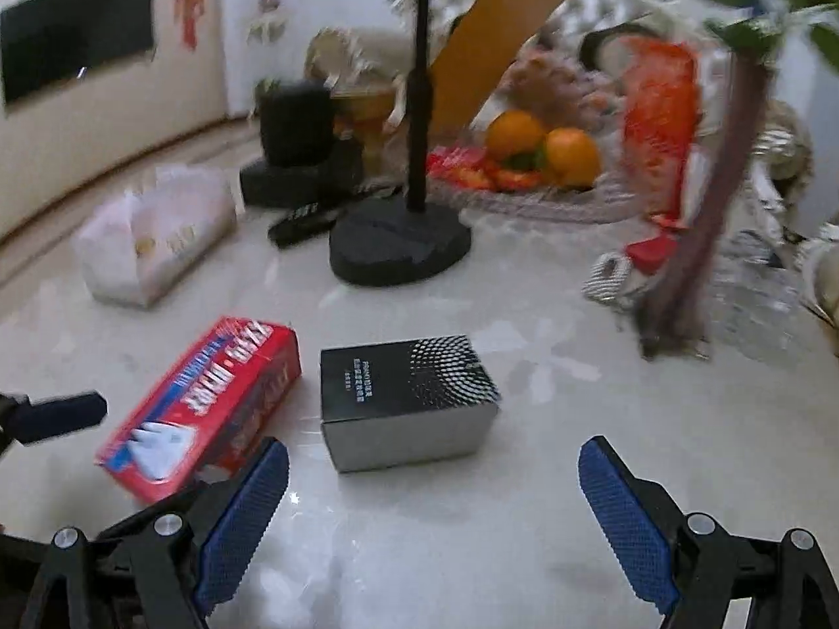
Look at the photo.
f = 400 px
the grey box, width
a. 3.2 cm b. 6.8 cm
b.
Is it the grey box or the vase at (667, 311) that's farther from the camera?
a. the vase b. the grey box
a.
